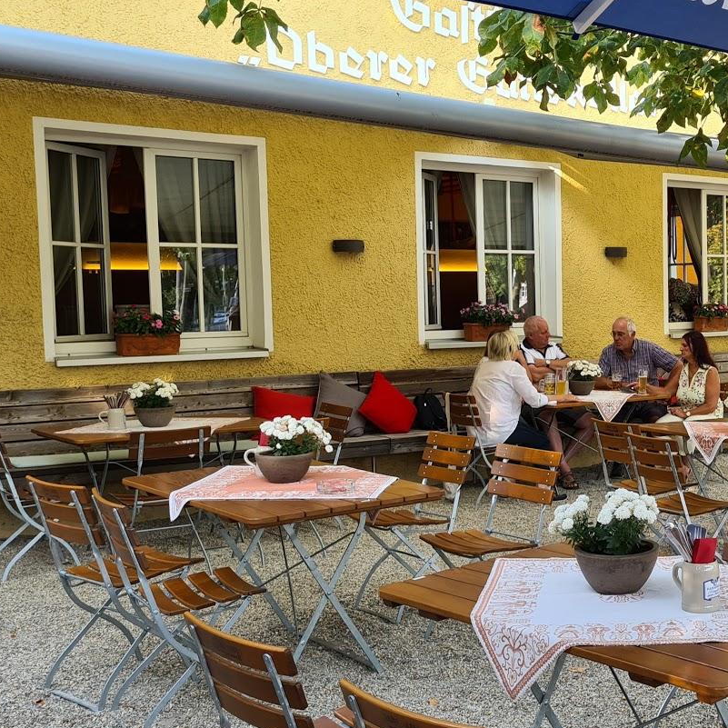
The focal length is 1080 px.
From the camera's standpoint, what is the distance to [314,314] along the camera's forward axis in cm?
908

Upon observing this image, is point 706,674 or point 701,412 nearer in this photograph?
point 706,674

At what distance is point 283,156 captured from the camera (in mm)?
8922

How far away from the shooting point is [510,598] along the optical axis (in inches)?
126

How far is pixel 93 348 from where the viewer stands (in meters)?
8.33

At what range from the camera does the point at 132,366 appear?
8.27 m

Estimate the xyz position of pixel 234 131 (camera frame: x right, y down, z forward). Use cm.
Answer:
(-101, -182, 872)

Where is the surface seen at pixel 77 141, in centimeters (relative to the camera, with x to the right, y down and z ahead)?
(-211, -164, 829)

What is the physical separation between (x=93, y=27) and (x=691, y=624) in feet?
22.3

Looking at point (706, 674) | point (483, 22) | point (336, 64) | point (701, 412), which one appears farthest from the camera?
point (336, 64)

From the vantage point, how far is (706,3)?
3070 mm

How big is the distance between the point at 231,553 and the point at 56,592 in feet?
3.93

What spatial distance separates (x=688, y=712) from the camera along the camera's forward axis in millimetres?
4110

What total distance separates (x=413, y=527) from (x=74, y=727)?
385cm

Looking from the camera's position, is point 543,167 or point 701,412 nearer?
point 701,412

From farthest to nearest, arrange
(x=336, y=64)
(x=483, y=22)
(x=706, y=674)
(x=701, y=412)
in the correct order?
(x=336, y=64) > (x=701, y=412) > (x=483, y=22) > (x=706, y=674)

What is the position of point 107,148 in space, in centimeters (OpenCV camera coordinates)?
(-195, -164, 854)

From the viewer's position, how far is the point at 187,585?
4.67 meters

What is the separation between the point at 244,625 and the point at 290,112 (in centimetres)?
391

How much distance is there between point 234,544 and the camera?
4.92 metres

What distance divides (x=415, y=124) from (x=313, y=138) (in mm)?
1109

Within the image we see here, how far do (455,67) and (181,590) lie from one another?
659 centimetres
